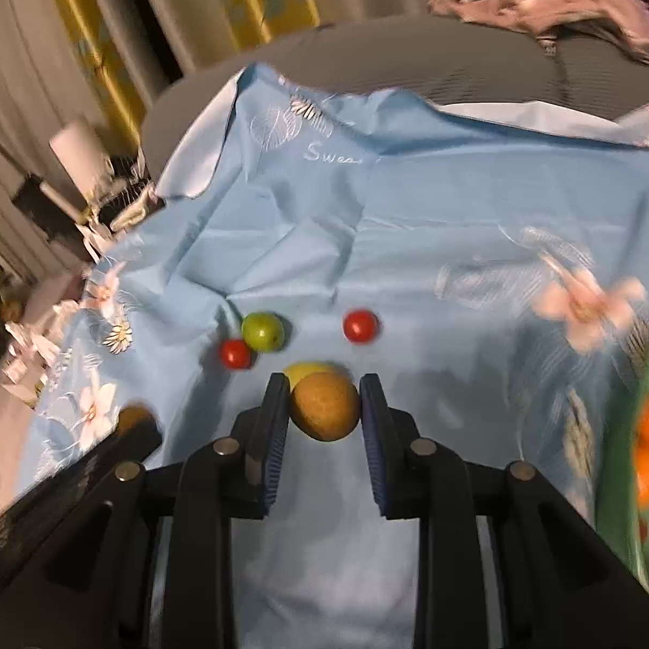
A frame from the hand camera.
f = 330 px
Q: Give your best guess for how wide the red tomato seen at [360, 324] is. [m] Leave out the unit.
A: 0.027
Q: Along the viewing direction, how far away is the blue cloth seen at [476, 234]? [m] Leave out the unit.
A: 0.294
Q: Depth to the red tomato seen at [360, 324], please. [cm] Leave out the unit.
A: 25.3
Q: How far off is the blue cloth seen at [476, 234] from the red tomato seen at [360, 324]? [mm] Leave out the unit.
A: 151
